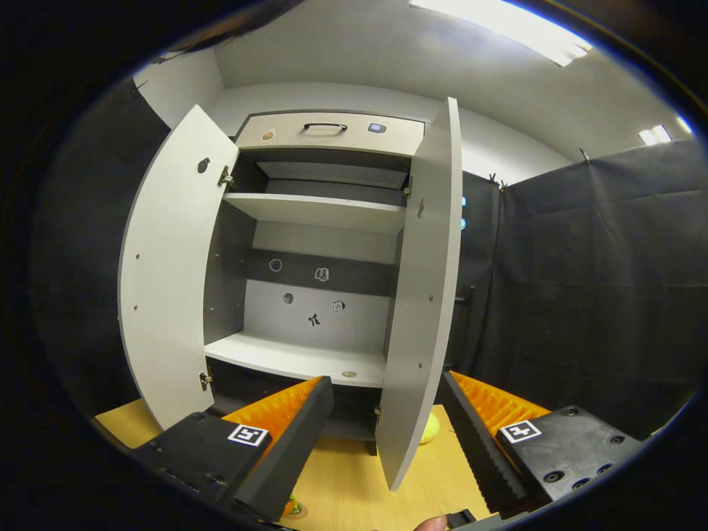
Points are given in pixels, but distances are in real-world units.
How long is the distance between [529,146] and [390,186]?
2857 mm

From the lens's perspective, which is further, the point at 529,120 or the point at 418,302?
the point at 529,120

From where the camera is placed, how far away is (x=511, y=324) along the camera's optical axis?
90.8cm

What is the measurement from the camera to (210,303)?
0.546 m

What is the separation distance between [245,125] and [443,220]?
666mm

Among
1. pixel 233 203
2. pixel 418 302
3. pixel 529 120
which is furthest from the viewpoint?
pixel 529 120

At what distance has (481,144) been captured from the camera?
1.983m

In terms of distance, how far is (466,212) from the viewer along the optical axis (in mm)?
1155

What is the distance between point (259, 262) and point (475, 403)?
2.695 feet

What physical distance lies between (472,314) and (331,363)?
834mm

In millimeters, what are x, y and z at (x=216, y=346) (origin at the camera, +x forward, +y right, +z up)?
(529, -380, -243)

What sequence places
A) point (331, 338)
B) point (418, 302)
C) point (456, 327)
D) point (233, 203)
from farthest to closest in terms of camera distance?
point (456, 327) > point (331, 338) > point (233, 203) > point (418, 302)

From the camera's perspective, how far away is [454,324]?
108.5cm

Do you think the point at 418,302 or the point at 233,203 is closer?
the point at 418,302

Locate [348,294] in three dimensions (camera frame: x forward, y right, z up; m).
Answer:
(0.808, -0.020, -0.114)

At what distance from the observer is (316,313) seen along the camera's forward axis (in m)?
0.798

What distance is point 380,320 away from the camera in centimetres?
79.9

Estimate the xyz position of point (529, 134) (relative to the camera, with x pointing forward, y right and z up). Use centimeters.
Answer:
(216.3, 240.8, 218.0)

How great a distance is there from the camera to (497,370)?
892mm

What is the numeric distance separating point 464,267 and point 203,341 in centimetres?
116.0

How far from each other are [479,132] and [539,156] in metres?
0.991

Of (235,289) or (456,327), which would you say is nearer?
(235,289)

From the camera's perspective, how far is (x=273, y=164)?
0.672m
